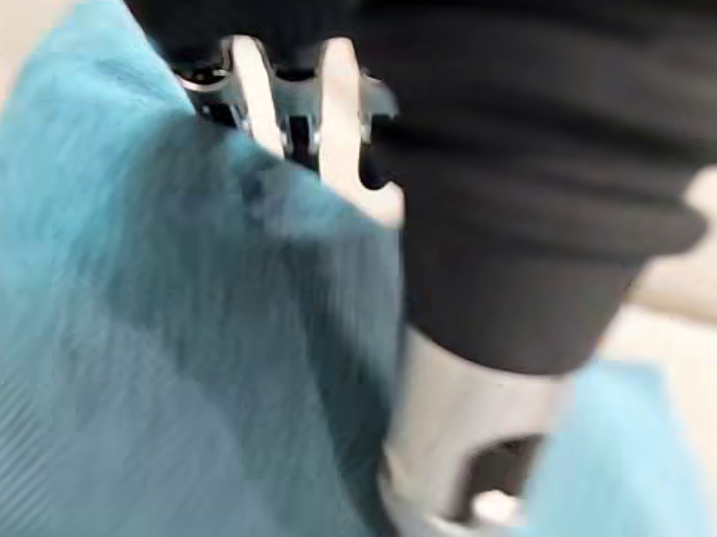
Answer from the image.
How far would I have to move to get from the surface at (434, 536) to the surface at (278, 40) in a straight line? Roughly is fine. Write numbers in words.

eight centimetres

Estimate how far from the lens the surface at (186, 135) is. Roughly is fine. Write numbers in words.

eleven centimetres

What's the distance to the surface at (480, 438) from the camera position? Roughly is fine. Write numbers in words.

six centimetres

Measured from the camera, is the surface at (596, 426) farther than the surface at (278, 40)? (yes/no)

yes

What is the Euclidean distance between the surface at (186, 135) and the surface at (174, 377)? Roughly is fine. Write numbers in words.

six centimetres

